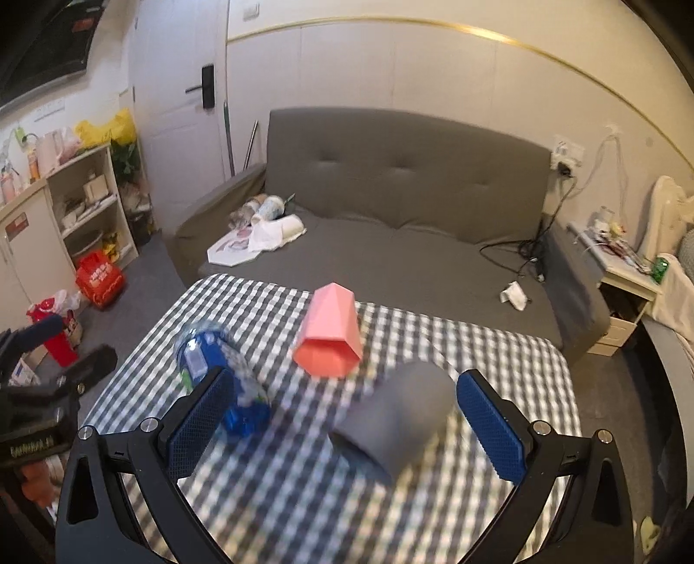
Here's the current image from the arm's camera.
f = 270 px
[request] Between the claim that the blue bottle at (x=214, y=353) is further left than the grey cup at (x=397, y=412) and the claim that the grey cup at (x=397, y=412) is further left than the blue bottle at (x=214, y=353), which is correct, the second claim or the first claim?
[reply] the first claim
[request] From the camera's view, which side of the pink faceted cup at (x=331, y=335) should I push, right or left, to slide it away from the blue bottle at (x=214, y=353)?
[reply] left
